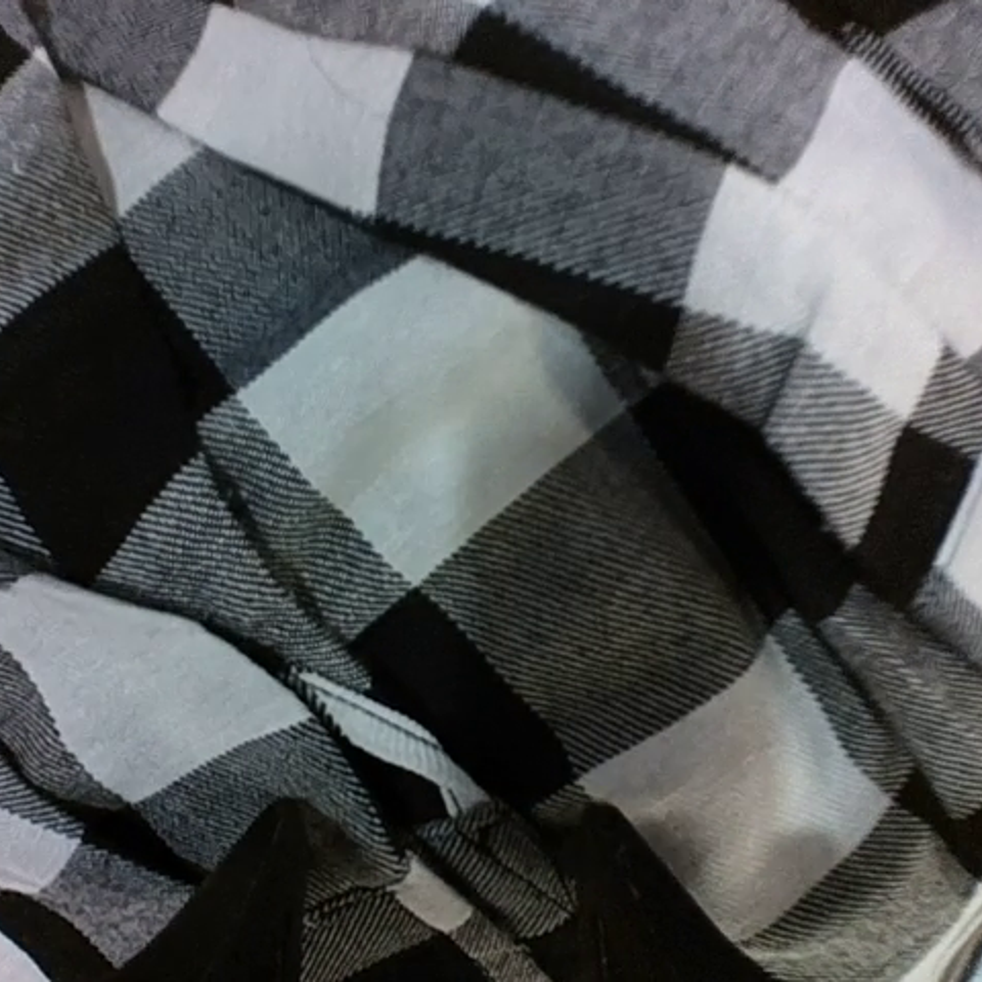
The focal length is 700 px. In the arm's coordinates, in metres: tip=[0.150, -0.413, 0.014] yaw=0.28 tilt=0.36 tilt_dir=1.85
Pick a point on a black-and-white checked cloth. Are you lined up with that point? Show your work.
Black-and-white checked cloth: at (447, 424)
Where the gripper would land: (441, 840)
Gap right in the picture ≈ 0.000 m
Gap up in the picture ≈ 0.059 m
Picture right, in the arm's axes = (cos(yaw), sin(yaw)) = (cos(0.28), sin(0.28)) = (0.961, 0.276)
Picture up, in the arm's axes = (-sin(yaw), cos(yaw)) = (-0.276, 0.961)
Move = gap right × picture right + gap up × picture up = 0.000 × (0.961, 0.276) + 0.059 × (-0.276, 0.961) = (-0.016, 0.057) m
New position = tip + move = (0.150, -0.413) + (-0.016, 0.057) = (0.134, -0.356) m
Distance to move = √((-0.016)² + 0.057²) = 0.059 m
Lined up (within 0.02 m)? 0.059 ≥ 0.02, so no
